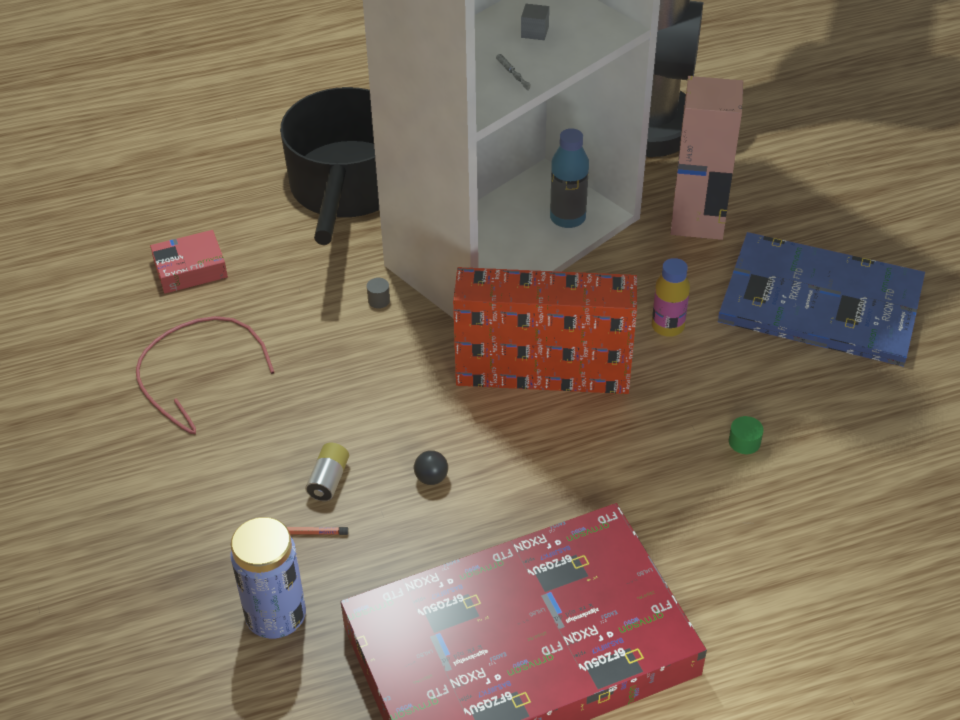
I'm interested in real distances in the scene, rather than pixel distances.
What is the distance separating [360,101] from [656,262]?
48.1 centimetres

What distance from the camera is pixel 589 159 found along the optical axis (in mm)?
1965

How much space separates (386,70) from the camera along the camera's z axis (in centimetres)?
165.5

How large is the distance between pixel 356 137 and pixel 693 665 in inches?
37.99

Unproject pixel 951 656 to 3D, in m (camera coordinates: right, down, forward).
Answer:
(0.490, 0.308, 1.502)

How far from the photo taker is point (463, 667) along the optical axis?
4.728 feet

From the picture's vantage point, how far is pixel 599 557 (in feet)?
5.02

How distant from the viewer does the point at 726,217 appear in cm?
197.1

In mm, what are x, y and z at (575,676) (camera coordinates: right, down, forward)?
(95, 314, 1433)

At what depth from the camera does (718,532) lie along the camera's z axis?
1.61 meters

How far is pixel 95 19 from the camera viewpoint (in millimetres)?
2310

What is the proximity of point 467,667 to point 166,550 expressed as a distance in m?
0.39

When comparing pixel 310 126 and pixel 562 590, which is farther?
pixel 310 126

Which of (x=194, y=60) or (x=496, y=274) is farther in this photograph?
(x=194, y=60)

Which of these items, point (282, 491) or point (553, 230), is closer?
point (282, 491)

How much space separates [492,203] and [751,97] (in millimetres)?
461

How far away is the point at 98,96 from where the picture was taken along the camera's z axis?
2.17 m
